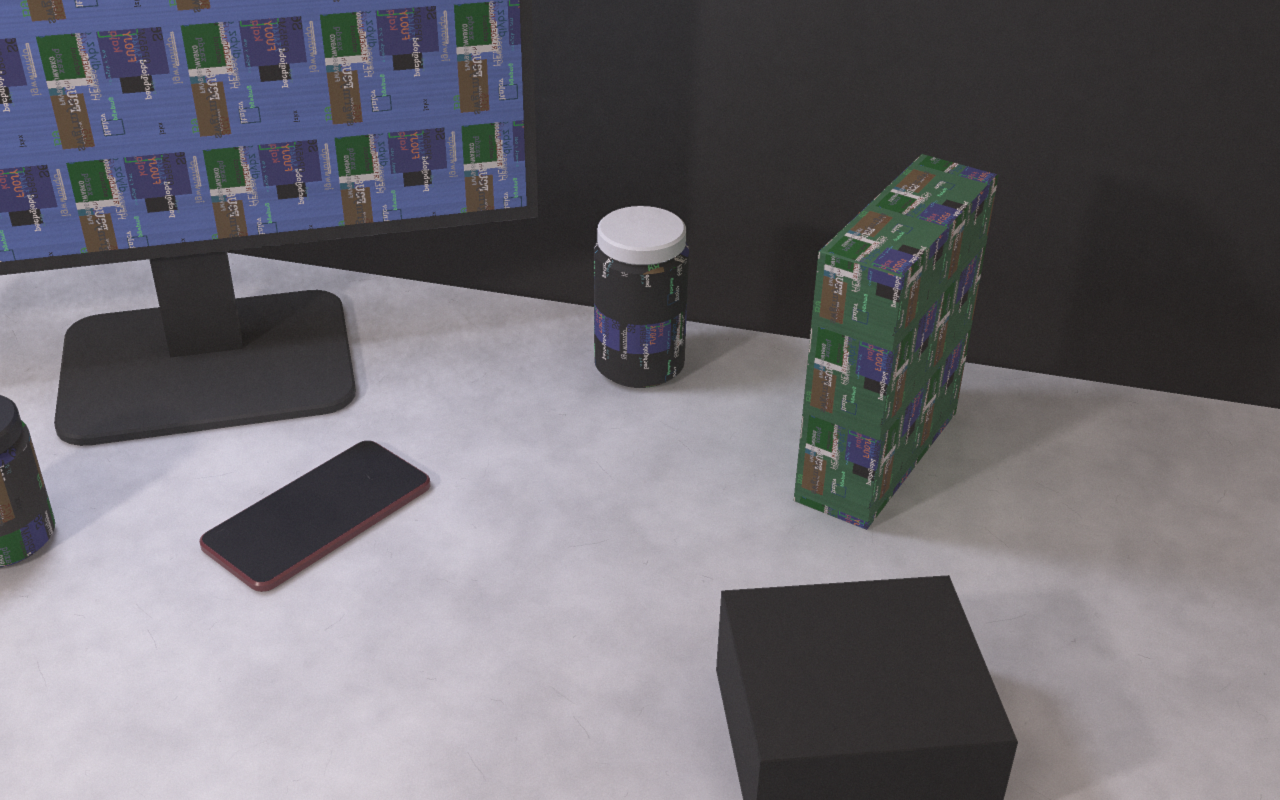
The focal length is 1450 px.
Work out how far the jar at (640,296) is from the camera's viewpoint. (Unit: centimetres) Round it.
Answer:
108 cm
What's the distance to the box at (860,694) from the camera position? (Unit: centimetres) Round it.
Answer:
79 cm
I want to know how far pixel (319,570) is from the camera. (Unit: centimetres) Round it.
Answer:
96 cm
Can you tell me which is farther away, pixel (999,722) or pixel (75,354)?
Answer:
pixel (75,354)
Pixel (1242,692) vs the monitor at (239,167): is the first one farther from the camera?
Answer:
no
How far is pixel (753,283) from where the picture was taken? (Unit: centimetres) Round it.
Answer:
134 cm
